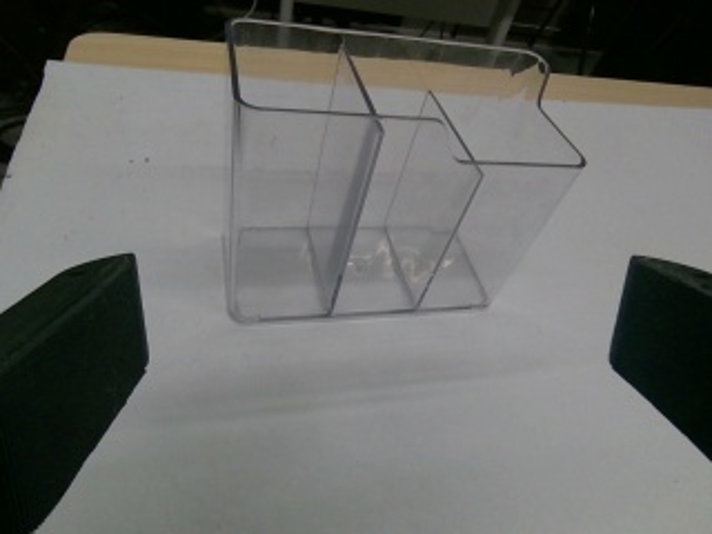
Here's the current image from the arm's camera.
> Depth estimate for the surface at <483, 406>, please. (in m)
0.203
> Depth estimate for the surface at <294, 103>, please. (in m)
0.193
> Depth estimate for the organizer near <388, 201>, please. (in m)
0.168
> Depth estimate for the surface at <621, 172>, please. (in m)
0.360
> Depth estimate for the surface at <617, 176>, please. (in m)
0.354
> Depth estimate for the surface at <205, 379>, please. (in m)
0.185
